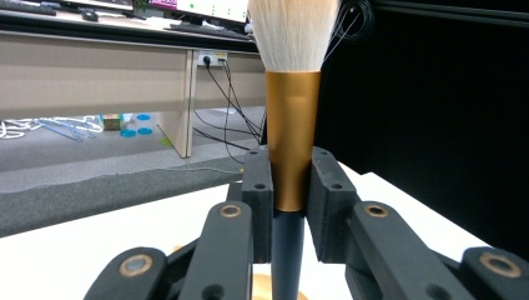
[INFO] the gold ferrule physical width: 0.6 inches
[INFO] the gold ferrule distance to camera: 3.4 inches
[INFO] line length the brush near (292, 21) to the gold ferrule near (292, 88): 0.7 inches
